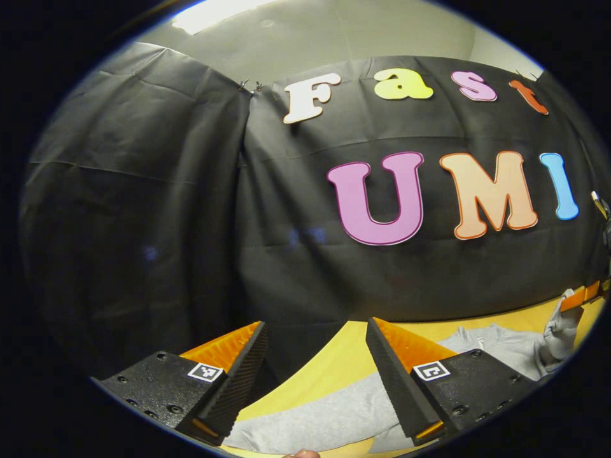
farther one between the surface at (317, 116) and the table @ (337, 357) = The surface at (317, 116).
farthest of the surface at (343, 166) and the surface at (168, 315) = The surface at (343, 166).
depth at the surface at (438, 299) = 51.0 cm.
